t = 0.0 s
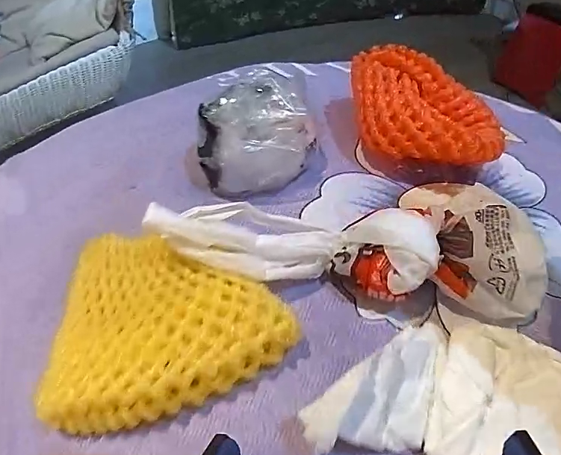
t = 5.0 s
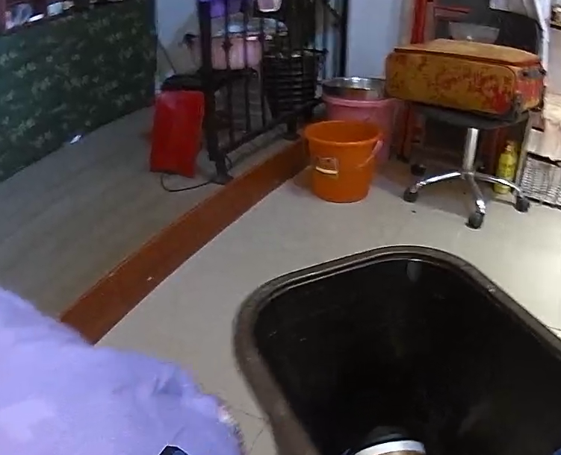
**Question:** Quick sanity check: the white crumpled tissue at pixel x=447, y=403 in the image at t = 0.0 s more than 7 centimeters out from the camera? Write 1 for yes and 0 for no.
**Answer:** 1

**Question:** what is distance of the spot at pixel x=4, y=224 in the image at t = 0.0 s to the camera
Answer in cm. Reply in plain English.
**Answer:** About 22.6 centimeters from the camera.

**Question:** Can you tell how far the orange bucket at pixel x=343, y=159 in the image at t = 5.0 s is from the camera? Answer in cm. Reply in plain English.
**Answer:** Its depth is about 164.1 centimeters.

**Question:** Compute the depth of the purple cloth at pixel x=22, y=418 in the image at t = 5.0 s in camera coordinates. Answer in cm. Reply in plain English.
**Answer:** Depth: 20.3 centimeters.

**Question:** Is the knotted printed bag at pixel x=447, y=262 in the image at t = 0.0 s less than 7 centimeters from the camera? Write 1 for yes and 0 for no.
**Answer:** 0

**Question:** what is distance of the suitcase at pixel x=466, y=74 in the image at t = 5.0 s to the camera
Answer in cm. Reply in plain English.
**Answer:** Its depth is about 133.6 centimeters.

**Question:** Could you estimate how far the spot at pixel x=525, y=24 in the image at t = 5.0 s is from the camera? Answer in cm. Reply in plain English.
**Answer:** It's 146.2 centimeters away.

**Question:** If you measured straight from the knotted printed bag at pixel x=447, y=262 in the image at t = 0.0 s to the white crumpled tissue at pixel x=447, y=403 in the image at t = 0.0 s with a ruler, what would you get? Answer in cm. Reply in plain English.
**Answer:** Somewhere around 5.8 centimeters.

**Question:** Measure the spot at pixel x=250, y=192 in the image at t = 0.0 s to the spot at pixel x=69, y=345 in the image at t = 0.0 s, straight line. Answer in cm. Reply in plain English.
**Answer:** Roughly 11.3 centimeters in a straight line.

